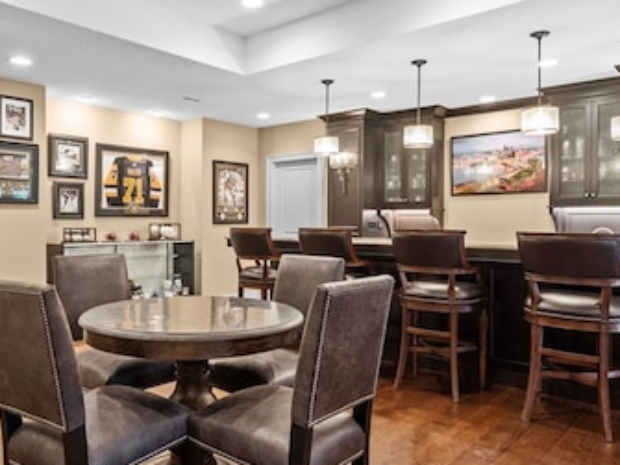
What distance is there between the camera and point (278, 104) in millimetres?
6030

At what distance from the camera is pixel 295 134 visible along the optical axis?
7.38 meters

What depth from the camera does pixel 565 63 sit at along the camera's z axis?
464 centimetres

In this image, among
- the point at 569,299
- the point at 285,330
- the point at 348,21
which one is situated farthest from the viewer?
the point at 348,21

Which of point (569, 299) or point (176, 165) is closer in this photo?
point (569, 299)

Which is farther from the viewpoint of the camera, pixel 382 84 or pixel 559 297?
pixel 382 84

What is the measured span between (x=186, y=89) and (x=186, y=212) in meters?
2.08

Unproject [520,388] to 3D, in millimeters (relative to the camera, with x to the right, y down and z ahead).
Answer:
(1392, 1038, 3717)

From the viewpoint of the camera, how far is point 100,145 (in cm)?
595

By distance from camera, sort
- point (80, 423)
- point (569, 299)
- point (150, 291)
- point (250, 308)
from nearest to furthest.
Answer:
point (80, 423) < point (250, 308) < point (569, 299) < point (150, 291)

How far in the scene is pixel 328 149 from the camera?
519 centimetres

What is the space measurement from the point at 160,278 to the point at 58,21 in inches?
145

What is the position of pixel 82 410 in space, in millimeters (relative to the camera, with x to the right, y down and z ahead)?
(-696, 538, 1550)

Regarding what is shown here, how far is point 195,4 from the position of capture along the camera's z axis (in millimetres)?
3894

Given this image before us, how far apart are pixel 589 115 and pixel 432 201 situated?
180 centimetres

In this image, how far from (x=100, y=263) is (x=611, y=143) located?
4645 millimetres

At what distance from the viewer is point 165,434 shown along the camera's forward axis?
1798 mm

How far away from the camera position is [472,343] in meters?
3.80

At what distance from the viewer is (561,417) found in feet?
10.6

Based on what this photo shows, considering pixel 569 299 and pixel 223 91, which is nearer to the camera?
pixel 569 299

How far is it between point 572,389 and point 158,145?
5.22 m

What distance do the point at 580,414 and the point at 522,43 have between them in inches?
102

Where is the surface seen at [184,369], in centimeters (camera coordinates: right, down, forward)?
(-54, 58, 221)
